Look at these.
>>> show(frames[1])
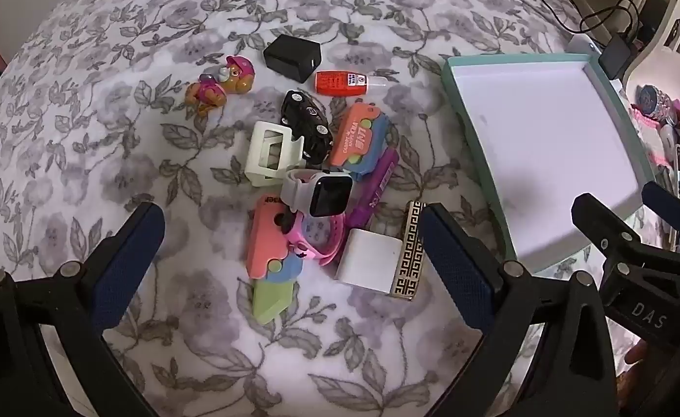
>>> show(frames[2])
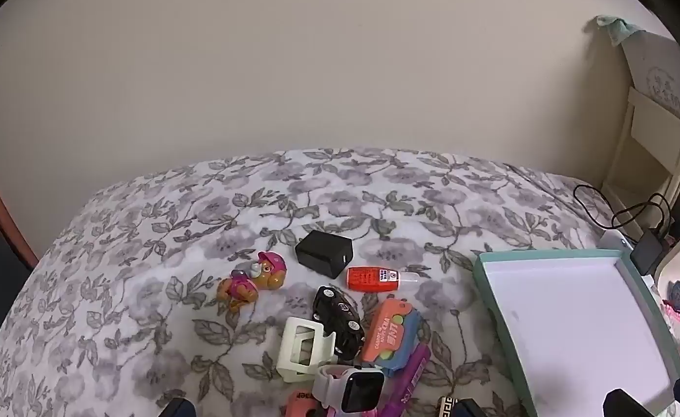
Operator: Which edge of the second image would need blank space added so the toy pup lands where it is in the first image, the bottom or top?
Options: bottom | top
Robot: bottom
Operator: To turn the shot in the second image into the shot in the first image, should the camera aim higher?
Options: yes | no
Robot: no
